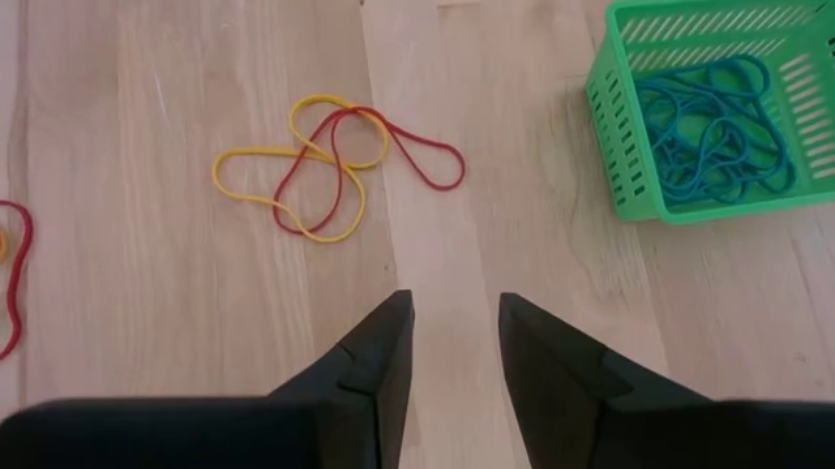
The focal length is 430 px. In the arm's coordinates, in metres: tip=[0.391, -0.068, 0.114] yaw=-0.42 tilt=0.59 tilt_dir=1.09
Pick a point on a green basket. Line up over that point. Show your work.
Green basket: pixel (666, 34)
Going straight down, the gripper lands at: (430, 321)
Gap right in the picture: about 0.124 m
Gap up in the picture: about 0.151 m
Picture right, in the arm's axes = (cos(yaw), sin(yaw)) = (cos(-0.42), sin(-0.42)) = (0.913, -0.408)
Picture up, in the arm's axes = (-sin(yaw), cos(yaw)) = (0.408, 0.913)
Move = gap right * picture right + gap up * picture up = 0.124 * (0.913, -0.408) + 0.151 * (0.408, 0.913) = (0.175, 0.087) m
Goal = tip + move = (0.391, -0.068) + (0.175, 0.087) = (0.566, 0.019) m
Distance to move = sqrt(0.175^2 + 0.087^2) = 0.195 m
Lined up to begin with (within 0.02 m)? 0.195 >= 0.02, so no
